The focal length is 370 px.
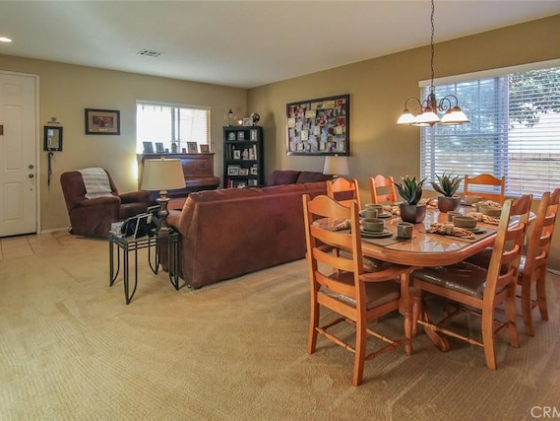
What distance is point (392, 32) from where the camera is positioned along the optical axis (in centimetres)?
425

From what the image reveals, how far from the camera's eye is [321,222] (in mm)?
2506

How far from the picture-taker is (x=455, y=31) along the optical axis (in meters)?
4.22

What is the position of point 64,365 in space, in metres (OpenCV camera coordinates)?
(-1.26, 0.90, 2.18)

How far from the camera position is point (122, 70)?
6.16 m

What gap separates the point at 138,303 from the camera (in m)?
3.07

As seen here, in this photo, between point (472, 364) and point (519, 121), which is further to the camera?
point (519, 121)

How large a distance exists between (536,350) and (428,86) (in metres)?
3.48

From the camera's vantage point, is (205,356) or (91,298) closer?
(205,356)

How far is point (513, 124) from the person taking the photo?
4.10 metres

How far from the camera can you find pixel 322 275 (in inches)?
87.9

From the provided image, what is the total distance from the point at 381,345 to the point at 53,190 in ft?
18.0

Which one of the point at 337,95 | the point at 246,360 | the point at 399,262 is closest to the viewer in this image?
the point at 399,262

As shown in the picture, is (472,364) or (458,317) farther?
(458,317)

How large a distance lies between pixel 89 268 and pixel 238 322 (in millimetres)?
2143

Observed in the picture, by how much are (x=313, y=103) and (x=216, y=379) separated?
516 cm

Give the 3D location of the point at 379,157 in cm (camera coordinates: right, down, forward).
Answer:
(144, -77, 543)

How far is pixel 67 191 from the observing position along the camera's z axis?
5371mm

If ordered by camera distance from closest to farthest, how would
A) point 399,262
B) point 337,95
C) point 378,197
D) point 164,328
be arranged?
point 399,262
point 164,328
point 378,197
point 337,95

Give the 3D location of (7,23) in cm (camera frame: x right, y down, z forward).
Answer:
(-290, -199, 397)

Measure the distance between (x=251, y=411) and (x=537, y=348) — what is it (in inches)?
72.0

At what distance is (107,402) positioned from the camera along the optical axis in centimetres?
185

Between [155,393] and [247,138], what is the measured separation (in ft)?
19.7
